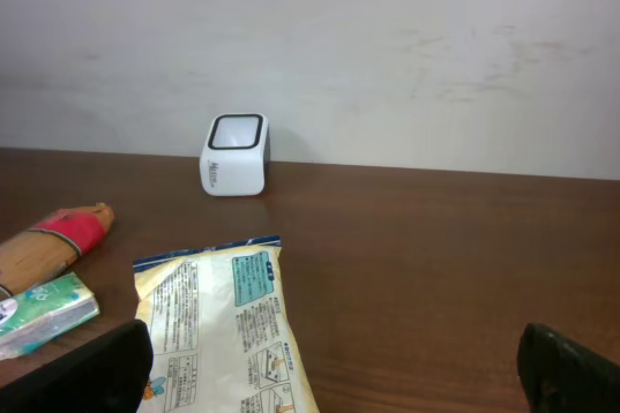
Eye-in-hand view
Please estimate the fingertips' distance from the packet near x=19, y=322. Measure in m. Return JSON. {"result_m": 0.318}
